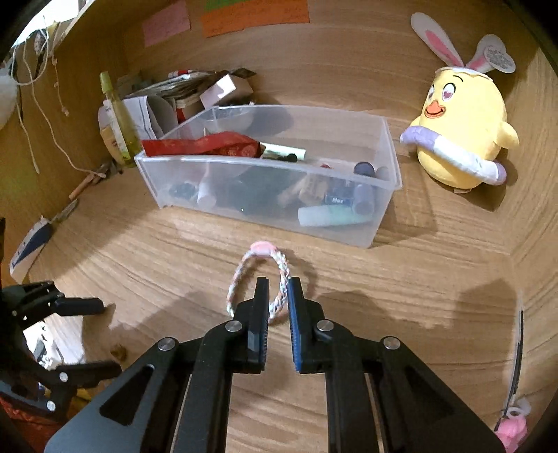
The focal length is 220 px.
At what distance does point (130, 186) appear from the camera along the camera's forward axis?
1.014ft

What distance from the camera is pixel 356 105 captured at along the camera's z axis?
1.026 ft

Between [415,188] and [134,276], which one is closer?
[134,276]

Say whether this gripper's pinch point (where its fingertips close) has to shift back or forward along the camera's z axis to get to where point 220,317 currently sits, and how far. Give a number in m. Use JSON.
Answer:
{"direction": "forward", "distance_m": 0.023}

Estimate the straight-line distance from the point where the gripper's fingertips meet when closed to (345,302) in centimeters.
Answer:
6.0

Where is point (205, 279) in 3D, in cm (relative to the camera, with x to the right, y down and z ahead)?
(-6.0, 4.2, 17.6)

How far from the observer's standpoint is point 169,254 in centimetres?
19.9

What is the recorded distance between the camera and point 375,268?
0.17m

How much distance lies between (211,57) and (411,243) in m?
0.47

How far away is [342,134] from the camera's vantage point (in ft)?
0.84

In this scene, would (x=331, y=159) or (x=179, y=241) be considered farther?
(x=331, y=159)

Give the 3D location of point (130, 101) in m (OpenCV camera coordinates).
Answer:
(-0.261, -0.234, 0.271)

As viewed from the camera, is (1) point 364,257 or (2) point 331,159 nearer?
(1) point 364,257

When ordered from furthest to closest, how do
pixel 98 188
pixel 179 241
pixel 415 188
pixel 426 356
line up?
pixel 98 188 → pixel 415 188 → pixel 179 241 → pixel 426 356

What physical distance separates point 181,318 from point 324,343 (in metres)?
0.13

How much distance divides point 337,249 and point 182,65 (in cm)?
48.4

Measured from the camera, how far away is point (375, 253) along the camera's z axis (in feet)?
0.58

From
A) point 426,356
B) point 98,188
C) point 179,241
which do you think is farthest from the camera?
point 98,188

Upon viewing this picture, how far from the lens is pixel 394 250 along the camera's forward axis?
17.8cm

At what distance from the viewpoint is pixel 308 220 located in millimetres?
183

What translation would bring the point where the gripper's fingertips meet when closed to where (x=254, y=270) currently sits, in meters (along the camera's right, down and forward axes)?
(-0.018, -0.003, 0.050)

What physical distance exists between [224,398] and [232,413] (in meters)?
0.09

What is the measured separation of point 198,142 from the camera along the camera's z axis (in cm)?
21.4

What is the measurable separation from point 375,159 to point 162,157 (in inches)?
10.25

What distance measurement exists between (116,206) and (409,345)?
1.316 ft

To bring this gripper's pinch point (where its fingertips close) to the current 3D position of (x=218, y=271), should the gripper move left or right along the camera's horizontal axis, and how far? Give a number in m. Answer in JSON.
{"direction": "left", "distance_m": 0.050}

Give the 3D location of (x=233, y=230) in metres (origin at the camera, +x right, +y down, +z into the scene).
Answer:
(-0.041, 0.000, 0.213)
